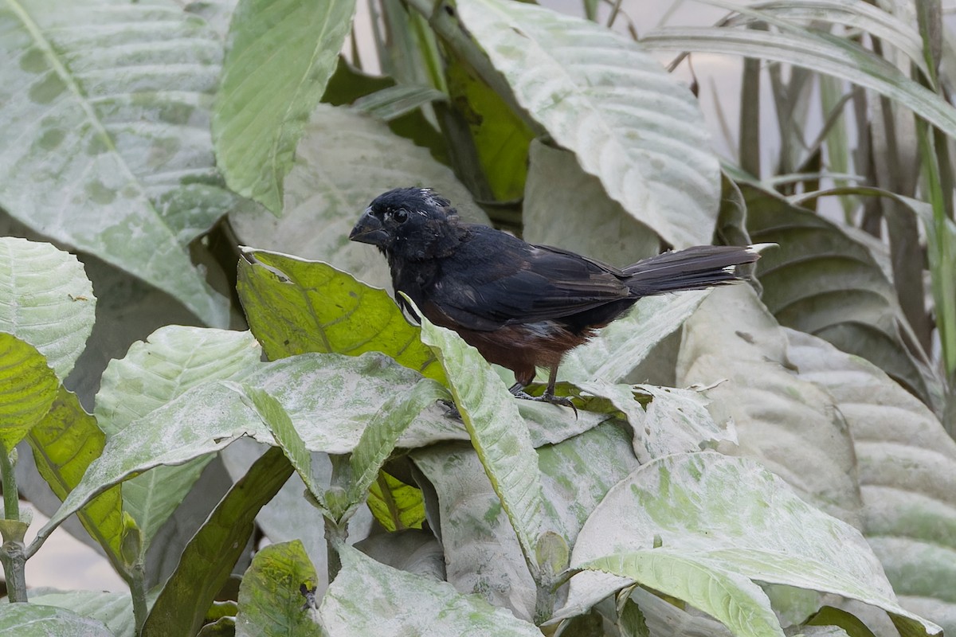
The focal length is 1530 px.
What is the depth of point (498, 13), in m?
0.52
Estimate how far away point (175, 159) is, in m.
0.50
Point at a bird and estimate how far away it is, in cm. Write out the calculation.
Position in the image: (518, 282)
Edges: (349, 236), (739, 279)
Span in pixels = √((739 − 349)² + (279 − 236)²) = 392 px
Real span ≈ 12.6 cm
Distance = focal length × real span ÷ span in pixels = 1530 × 12.6 ÷ 392 = 49.2 cm
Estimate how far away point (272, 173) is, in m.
0.47
